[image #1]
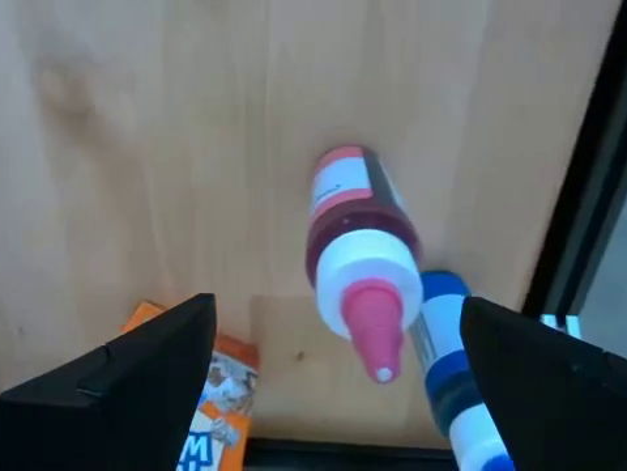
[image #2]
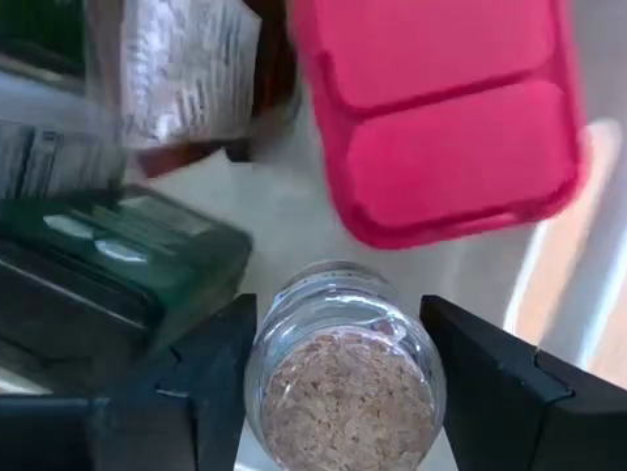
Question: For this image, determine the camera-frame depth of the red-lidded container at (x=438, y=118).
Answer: Approx. 3.1 inches.

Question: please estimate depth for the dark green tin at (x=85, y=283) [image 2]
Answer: Approx. 3.3 inches.

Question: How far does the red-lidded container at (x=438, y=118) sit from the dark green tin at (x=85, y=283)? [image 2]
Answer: Approx. 3.0 inches.

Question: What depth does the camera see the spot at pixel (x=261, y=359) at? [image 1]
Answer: Approx. 9.4 inches.

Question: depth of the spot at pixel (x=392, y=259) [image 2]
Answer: Approx. 6.7 inches.

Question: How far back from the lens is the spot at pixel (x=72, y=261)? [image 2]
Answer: Approx. 3.3 inches.

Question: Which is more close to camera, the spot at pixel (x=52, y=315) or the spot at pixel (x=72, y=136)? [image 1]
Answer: The spot at pixel (x=72, y=136).

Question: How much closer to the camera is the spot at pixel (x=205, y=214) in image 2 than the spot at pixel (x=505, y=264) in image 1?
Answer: 1.7 inches.

